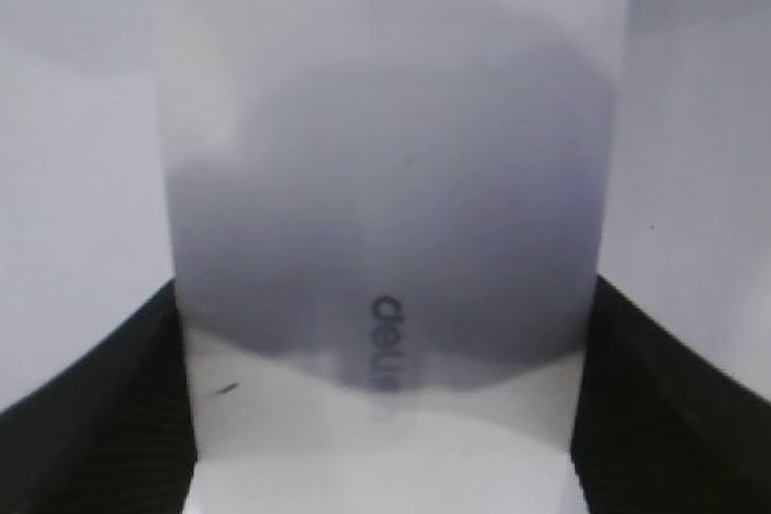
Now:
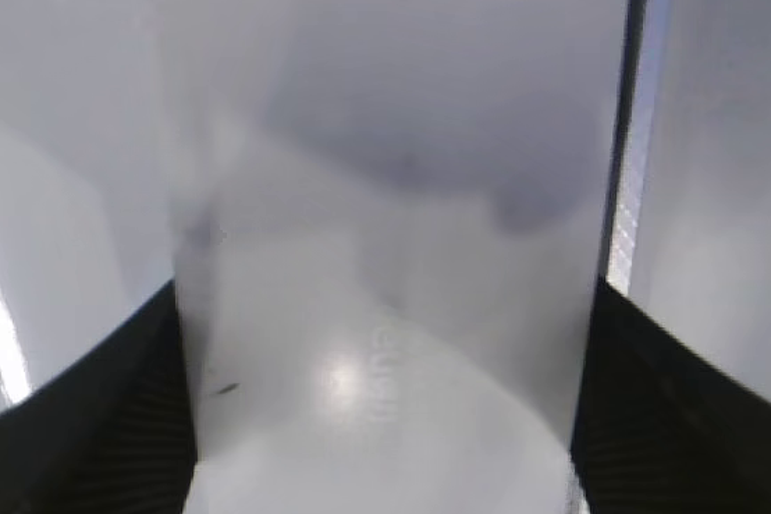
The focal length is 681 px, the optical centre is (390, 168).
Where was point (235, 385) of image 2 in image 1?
moved
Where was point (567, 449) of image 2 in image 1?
moved
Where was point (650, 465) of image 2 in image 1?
on the gripper
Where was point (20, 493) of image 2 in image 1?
on the gripper
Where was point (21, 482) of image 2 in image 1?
on the gripper
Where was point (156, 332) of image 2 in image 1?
on the gripper
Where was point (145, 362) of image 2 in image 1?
on the gripper
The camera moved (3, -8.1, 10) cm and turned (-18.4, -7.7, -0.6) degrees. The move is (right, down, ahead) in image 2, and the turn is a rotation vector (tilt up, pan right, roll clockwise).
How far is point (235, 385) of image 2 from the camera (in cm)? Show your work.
Match in image 1: it moved, so can't triangulate
Estimated depth ~ 10.3 cm
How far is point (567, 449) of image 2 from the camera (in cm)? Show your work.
Match in image 1: it moved, so can't triangulate
Estimated depth ~ 10.9 cm
